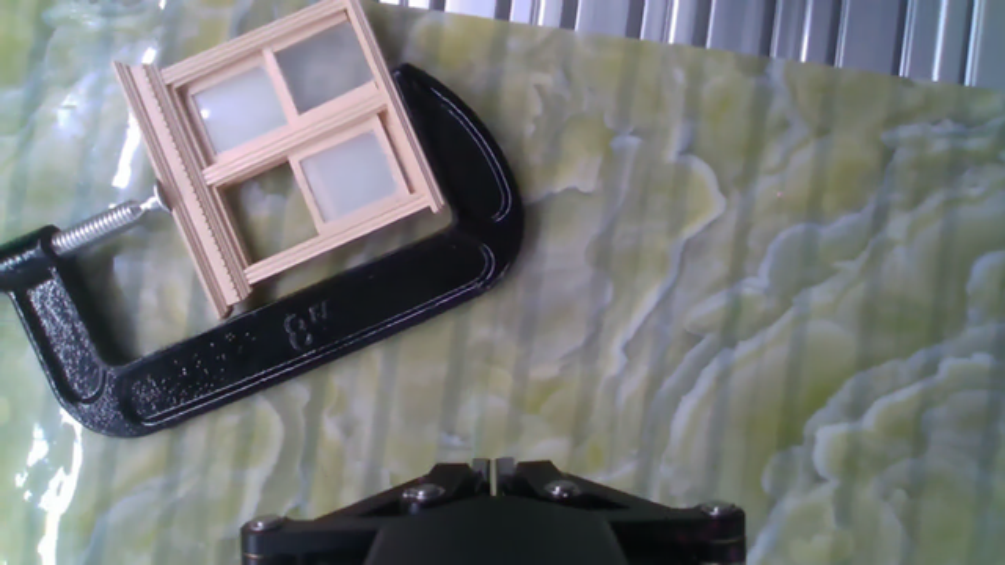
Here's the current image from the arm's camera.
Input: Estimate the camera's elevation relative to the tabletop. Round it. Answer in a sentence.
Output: The camera is 43 cm above the tabletop.
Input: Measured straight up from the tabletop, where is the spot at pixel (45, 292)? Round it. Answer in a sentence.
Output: Measured up from the tabletop, the spot at pixel (45, 292) is at 2 cm.
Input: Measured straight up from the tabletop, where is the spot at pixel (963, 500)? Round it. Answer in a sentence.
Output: The spot at pixel (963, 500) is 0 cm above the tabletop.
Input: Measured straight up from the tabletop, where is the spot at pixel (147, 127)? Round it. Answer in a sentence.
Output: Relative to the tabletop, the height of the spot at pixel (147, 127) is 2 cm.
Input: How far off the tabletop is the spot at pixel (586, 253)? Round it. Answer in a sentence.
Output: The spot at pixel (586, 253) is 0 cm above the tabletop.
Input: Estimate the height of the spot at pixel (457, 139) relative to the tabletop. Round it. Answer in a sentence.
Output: Relative to the tabletop, the height of the spot at pixel (457, 139) is 2 cm.
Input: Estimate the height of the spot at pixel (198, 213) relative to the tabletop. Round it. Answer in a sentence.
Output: Relative to the tabletop, the height of the spot at pixel (198, 213) is 2 cm.
